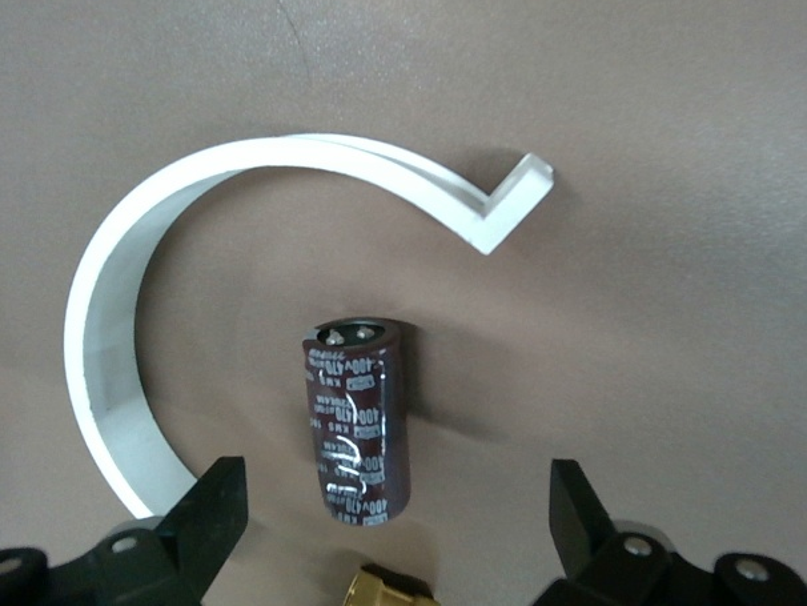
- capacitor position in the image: (x=357, y=418)
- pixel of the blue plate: not in this picture
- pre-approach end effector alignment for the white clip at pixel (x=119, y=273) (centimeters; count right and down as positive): [-8.8, -6.8]
